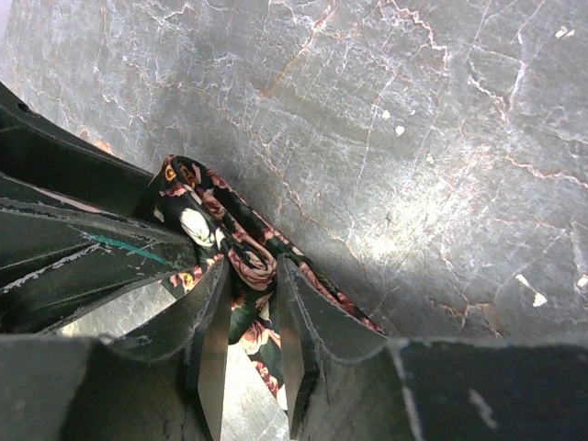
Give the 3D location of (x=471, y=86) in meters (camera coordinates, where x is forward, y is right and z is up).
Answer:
(0.116, 0.050, 0.038)

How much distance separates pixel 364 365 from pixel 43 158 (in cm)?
16.4

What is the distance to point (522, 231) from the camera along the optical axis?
0.109m

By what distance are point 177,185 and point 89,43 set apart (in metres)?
0.181

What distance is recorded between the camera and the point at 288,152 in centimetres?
15.6

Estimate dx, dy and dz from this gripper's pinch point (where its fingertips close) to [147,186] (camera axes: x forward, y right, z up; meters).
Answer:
(0.023, -0.050, 0.033)

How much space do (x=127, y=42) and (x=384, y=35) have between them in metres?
0.169

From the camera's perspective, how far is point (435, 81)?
0.122 metres

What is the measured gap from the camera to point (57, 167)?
0.159 meters

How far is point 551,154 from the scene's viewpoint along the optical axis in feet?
0.343

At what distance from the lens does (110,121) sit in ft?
0.794

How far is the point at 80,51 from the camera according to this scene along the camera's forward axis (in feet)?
0.882

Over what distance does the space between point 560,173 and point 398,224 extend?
0.044 m

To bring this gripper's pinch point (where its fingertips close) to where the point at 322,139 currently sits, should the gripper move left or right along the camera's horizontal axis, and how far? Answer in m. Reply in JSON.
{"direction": "right", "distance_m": 0.025}

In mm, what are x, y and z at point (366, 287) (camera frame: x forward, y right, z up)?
(136, 24, -22)

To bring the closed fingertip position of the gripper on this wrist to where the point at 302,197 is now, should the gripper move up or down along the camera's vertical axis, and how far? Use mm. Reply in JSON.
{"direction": "up", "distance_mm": 26}

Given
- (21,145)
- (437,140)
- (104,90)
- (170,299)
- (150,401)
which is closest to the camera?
(150,401)

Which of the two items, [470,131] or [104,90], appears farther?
[104,90]

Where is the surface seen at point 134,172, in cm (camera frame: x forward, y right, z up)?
(16.9, -7.0, 2.1)

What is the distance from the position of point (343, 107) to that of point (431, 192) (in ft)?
0.142

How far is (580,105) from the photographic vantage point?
101 mm

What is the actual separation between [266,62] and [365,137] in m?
0.057

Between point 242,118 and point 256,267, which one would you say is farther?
point 242,118

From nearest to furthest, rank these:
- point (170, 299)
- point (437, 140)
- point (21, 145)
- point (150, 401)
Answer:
1. point (150, 401)
2. point (437, 140)
3. point (21, 145)
4. point (170, 299)

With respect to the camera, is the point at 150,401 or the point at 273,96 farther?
the point at 273,96

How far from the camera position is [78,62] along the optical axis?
0.892 feet

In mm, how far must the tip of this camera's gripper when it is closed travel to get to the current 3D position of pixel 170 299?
79
